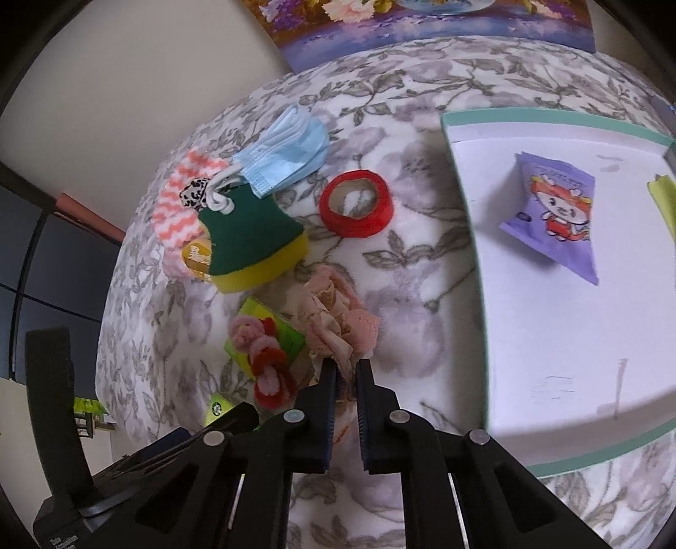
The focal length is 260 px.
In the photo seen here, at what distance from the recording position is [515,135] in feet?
0.475

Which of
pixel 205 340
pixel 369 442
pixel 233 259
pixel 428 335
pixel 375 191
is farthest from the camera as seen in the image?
pixel 205 340

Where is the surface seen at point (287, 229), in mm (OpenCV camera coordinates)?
(-39, -49, 178)

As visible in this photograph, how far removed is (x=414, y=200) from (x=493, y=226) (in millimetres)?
60

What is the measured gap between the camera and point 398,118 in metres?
0.205

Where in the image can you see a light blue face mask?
(287,154)

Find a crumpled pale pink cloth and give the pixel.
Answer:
(338, 313)

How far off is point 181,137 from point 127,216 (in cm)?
79.7

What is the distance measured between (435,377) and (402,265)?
0.240 ft

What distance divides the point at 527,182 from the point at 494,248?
49mm

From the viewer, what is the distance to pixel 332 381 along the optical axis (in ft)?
0.338

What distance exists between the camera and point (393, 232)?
0.570ft

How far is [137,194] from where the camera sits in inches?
30.98

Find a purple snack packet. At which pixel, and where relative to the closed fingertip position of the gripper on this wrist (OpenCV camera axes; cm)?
(558, 218), offset (11.0, -7.7, -3.5)

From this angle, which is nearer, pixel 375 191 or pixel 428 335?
pixel 428 335

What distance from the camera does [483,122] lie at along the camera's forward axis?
144 millimetres

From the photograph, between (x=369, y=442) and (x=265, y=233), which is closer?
(x=369, y=442)

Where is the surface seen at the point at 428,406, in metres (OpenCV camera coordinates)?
(0.049, 0.062, 0.133)

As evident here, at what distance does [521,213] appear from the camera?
0.110 meters

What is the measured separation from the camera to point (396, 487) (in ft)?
0.402
